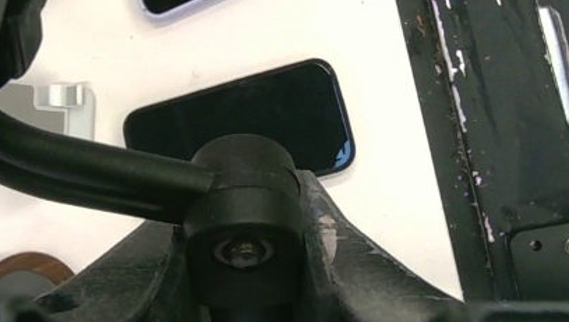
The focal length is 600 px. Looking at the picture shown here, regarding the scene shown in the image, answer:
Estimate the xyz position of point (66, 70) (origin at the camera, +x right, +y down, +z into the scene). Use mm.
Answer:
(-160, -67, 431)

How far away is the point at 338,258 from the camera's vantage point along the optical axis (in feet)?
0.305

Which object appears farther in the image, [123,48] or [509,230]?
[123,48]

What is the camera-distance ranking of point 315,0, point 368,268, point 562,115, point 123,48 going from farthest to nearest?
point 123,48 > point 315,0 > point 562,115 > point 368,268

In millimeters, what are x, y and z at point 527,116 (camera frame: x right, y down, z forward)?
(148, -28, 372)

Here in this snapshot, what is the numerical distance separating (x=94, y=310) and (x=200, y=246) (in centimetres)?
3.2

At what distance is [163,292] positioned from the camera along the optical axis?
0.081m

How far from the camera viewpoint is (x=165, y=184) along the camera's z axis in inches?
4.13

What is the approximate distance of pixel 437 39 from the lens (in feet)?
1.255

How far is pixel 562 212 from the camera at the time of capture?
37.0 centimetres

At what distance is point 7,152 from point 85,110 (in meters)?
0.345

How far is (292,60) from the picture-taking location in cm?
40.0

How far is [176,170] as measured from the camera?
10.6cm

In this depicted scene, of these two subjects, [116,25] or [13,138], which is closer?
[13,138]

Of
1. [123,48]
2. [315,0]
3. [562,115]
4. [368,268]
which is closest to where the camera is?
[368,268]

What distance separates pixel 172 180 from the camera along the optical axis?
10.5cm

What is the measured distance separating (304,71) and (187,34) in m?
0.089

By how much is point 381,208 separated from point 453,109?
0.254 feet

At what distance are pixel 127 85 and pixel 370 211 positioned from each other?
0.189 meters

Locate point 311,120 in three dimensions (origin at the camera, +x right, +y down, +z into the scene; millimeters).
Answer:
(17, -27, 389)

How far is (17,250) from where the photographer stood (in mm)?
442

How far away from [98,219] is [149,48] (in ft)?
0.418

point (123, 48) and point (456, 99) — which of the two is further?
point (123, 48)
